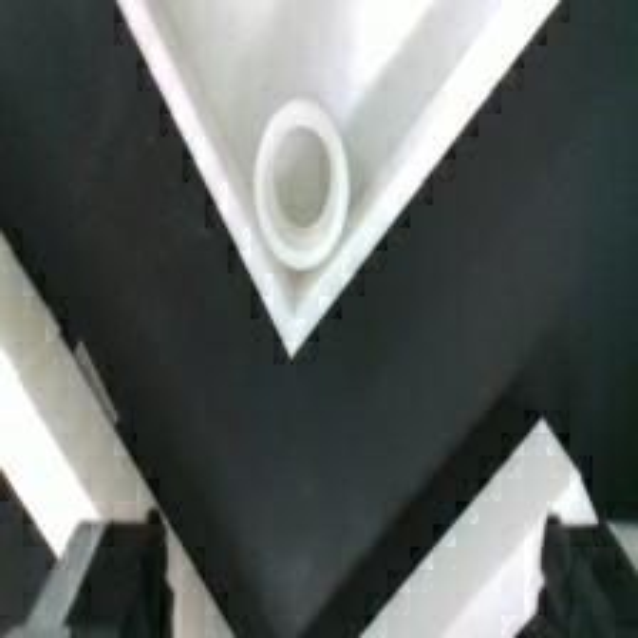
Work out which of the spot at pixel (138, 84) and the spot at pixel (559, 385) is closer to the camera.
spot at pixel (138, 84)
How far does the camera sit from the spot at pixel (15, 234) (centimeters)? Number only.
18
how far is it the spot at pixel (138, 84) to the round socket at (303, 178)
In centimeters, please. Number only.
7
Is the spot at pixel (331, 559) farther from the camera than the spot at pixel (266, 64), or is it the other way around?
spot at pixel (331, 559)
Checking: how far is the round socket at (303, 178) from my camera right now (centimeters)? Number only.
18
